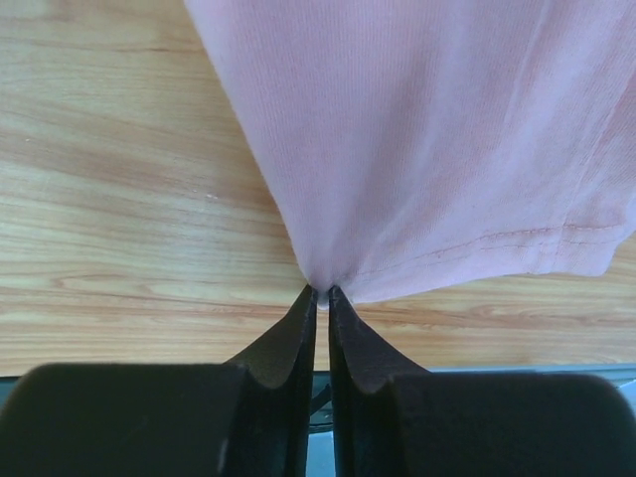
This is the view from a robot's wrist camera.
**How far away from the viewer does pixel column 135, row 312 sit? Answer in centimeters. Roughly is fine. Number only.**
14

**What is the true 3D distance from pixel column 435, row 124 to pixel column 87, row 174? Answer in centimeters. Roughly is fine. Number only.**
8

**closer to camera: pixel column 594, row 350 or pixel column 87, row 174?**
pixel column 87, row 174

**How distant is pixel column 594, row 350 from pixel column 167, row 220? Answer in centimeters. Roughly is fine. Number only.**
34

